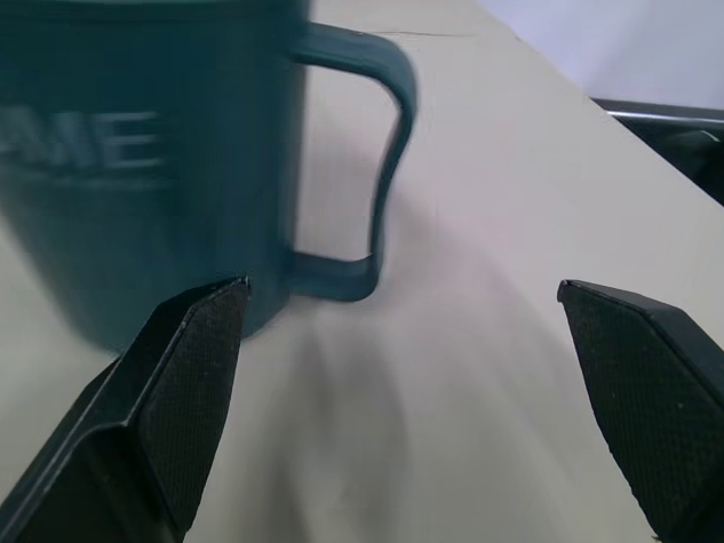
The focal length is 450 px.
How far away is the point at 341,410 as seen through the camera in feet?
0.410

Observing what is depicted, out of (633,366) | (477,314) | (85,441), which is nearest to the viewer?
(85,441)

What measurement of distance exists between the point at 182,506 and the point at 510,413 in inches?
3.80

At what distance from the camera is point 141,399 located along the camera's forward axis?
58 millimetres

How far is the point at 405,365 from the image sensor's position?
5.44 inches

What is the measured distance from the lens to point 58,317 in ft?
0.415

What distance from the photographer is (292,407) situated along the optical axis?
12.4cm

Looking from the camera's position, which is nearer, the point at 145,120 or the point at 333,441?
the point at 145,120

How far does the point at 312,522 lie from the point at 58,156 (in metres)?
0.094

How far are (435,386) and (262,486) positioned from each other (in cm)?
5.6

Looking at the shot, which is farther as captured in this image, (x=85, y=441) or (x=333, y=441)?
(x=333, y=441)

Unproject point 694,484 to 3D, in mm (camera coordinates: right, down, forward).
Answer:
(46, 29, 62)

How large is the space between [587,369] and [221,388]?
0.234ft

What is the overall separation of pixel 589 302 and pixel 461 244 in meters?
0.094

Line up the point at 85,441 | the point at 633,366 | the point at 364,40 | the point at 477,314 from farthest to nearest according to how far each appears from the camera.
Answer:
the point at 477,314 > the point at 364,40 > the point at 633,366 > the point at 85,441

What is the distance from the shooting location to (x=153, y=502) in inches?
2.41

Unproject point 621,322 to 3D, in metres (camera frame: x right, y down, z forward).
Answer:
(0.045, 0.009, 0.079)

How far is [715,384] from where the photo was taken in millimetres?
61

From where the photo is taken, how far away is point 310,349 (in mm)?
138

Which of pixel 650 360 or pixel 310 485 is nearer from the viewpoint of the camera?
pixel 650 360

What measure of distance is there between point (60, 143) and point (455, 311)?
122 mm

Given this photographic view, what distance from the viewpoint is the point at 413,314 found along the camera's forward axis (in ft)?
0.500

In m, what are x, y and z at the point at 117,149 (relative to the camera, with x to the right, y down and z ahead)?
(-0.044, -0.022, 0.080)
